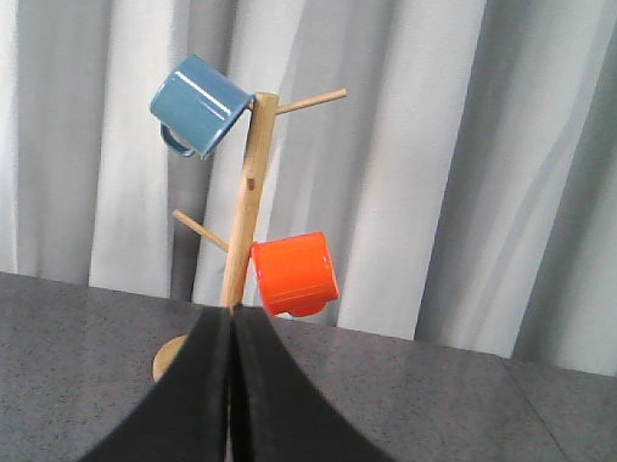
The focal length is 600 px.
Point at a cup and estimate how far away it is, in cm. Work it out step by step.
Location: (197, 103)
Edges: (161, 84), (226, 132)
Span in the image = sqrt((226 - 161)^2 + (132 - 84)^2) = 81 px
Real span ≈ 6.9 cm
Depth = focal length * real span / span in the image = 600 * 6.9 / 81 = 51.1 cm
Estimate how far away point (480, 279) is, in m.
0.707
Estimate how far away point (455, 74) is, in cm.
62.9
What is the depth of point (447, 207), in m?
0.706
